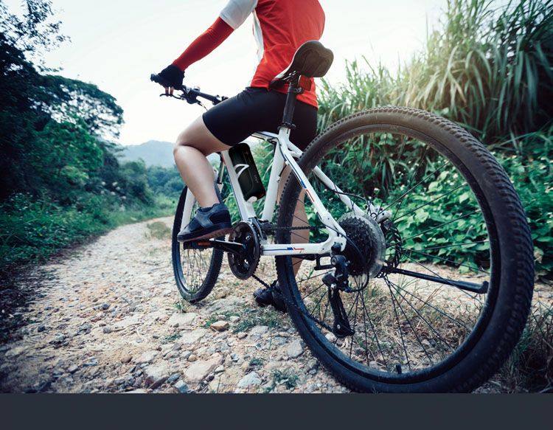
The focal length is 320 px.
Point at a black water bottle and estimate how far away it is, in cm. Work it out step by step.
Position in the image: (246, 171)
Edge pixels: (237, 144), (257, 198)
Size in the image = √((257 − 237)² + (198 − 144)²) = 58 px
Actual size ≈ 21.9 cm
Distance = focal length × actual size ÷ size in the image = 320 × 21.9 ÷ 58 = 120.8 cm
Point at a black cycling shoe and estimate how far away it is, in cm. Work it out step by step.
Position in the image: (207, 224)
Edge pixels: (177, 239), (229, 214)
Size in the image = √((229 − 177)² + (239 − 214)²) = 58 px
Actual size ≈ 19.6 cm
Distance = focal length × actual size ÷ size in the image = 320 × 19.6 ÷ 58 = 108.1 cm
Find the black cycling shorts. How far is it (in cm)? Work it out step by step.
Position in the image: (259, 117)
Edge pixels: (203, 116), (316, 119)
Size in the image = √((316 − 203)² + (119 − 116)²) = 113 px
Actual size ≈ 36.8 cm
Distance = focal length × actual size ÷ size in the image = 320 × 36.8 ÷ 113 = 104.2 cm
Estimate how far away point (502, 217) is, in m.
0.608
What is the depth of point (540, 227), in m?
1.329
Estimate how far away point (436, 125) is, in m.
0.702
